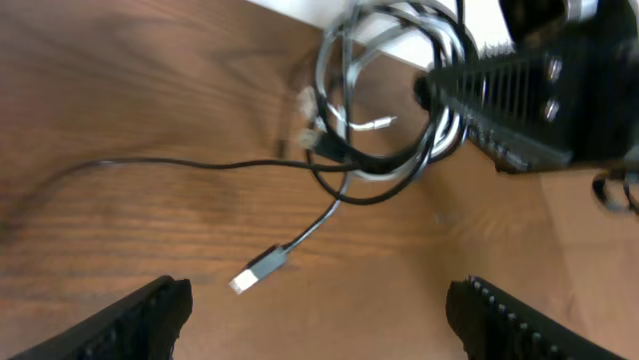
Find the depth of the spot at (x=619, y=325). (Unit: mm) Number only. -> 768
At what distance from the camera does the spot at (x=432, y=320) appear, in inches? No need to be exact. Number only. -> 19
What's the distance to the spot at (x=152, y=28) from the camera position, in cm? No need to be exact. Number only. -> 34
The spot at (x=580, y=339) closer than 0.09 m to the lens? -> Yes
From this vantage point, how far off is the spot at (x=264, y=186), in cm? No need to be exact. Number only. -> 37
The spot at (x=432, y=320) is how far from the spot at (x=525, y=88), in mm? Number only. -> 412
